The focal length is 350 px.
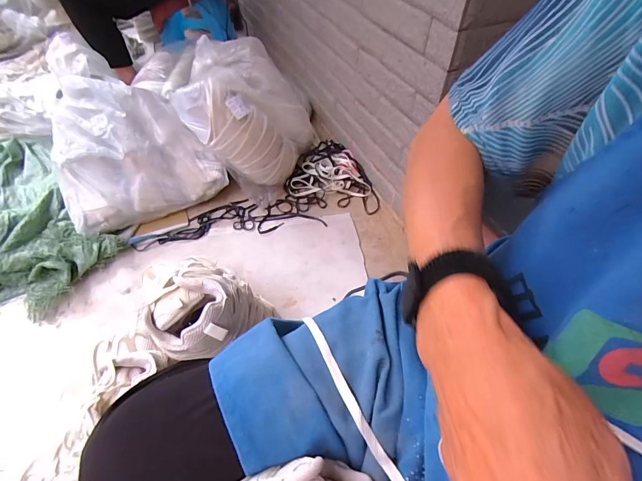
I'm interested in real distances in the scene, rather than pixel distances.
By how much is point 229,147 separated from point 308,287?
1.357 ft

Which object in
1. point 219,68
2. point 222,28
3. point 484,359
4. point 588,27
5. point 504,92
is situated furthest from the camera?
point 222,28

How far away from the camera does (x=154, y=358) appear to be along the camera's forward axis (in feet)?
1.671

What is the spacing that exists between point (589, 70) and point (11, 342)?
1105 mm

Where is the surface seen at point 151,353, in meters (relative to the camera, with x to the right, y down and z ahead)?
(-0.252, 0.169, 0.516)

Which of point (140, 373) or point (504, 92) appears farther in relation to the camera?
point (140, 373)

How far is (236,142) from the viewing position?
2.918ft

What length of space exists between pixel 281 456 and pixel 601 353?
215 mm

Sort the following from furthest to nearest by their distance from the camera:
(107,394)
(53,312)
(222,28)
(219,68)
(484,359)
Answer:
(222,28) > (219,68) > (53,312) > (107,394) > (484,359)

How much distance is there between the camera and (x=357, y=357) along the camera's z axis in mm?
300

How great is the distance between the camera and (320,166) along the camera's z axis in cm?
107.7

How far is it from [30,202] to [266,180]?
2.436ft

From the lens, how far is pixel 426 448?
26.0cm

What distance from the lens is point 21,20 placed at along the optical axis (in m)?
1.775

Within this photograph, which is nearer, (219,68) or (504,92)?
(504,92)

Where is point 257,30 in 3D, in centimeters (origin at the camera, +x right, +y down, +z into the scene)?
(-31.0, -102.1, 168.5)

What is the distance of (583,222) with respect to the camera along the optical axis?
187mm

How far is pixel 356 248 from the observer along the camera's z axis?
889 millimetres

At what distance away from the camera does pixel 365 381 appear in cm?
28.5

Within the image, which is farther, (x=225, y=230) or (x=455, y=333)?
(x=225, y=230)

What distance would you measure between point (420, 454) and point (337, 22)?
3.296 feet

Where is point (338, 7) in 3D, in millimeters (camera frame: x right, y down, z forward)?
(46, -610, 905)

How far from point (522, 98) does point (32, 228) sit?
45.71 inches
